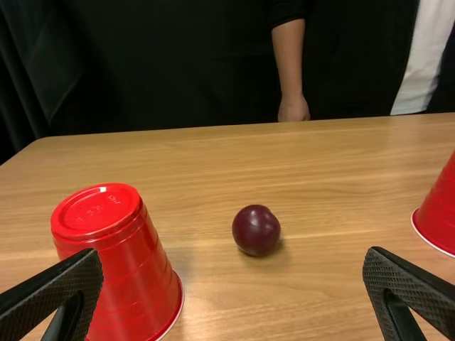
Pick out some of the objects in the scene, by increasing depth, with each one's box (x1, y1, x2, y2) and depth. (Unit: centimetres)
red plastic cup: [51, 183, 183, 341], 20.8 cm
dark purple ball: [232, 205, 281, 256], 27.8 cm
red plastic cup: [412, 152, 455, 257], 29.5 cm

